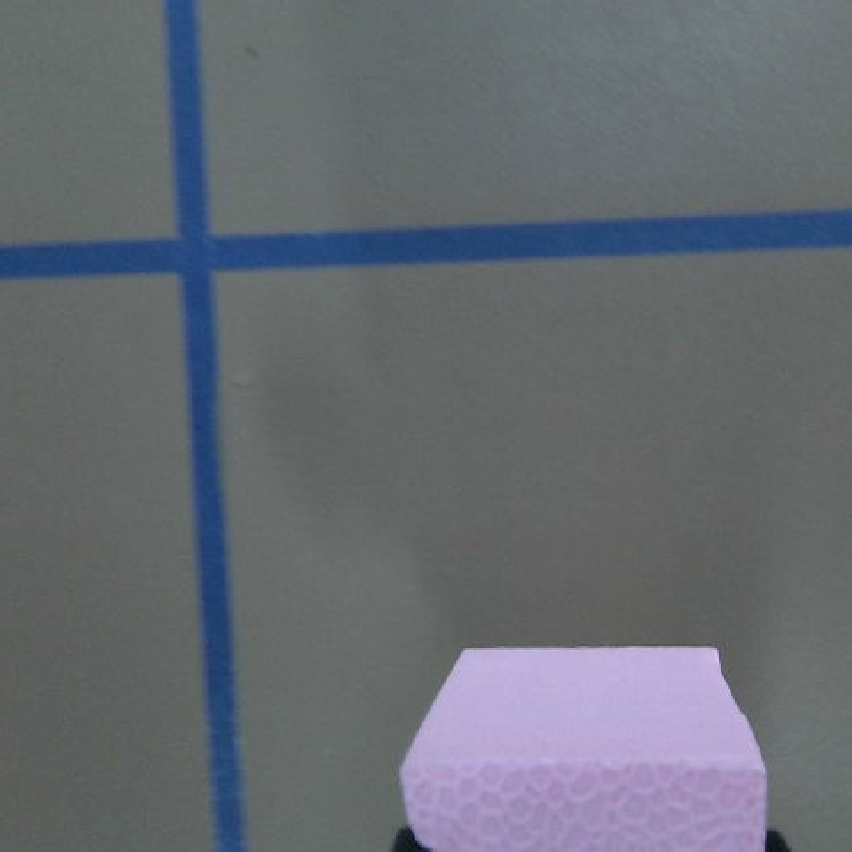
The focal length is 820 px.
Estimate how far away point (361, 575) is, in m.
0.25
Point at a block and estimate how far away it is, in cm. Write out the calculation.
Pixel: (547, 749)
Edges: (410, 749), (757, 749)
Size in pixels = 757 − 410 = 347 px
Actual size ≈ 5.7 cm
Depth = focal length × actual size ÷ size in pixels = 820 × 5.7 ÷ 347 = 13.5 cm
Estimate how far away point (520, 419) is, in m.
0.24
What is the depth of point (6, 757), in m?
0.26
